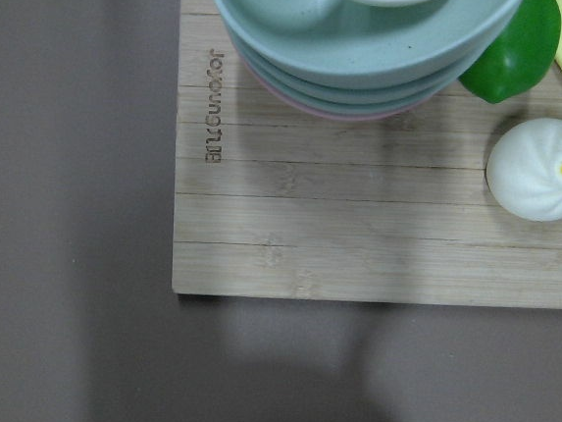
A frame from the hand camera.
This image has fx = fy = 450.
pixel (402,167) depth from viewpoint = 29 cm
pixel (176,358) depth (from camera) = 31 cm
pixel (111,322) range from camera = 31 cm
